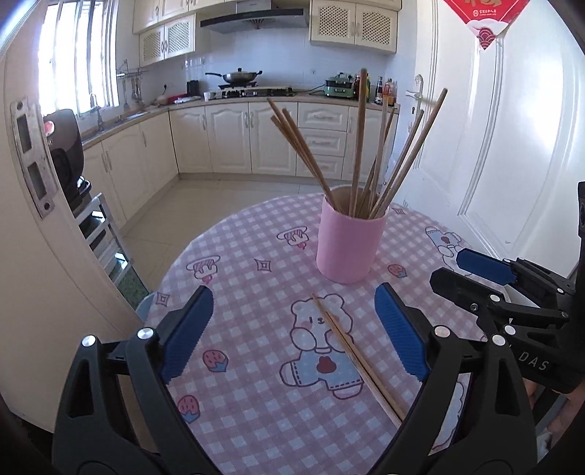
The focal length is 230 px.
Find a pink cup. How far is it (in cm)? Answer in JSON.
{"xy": [348, 244], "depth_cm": 25.2}
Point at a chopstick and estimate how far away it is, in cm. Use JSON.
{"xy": [372, 381], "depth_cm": 18.1}
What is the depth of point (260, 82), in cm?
192.0
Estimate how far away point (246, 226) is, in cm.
38.6
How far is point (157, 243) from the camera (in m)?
1.331
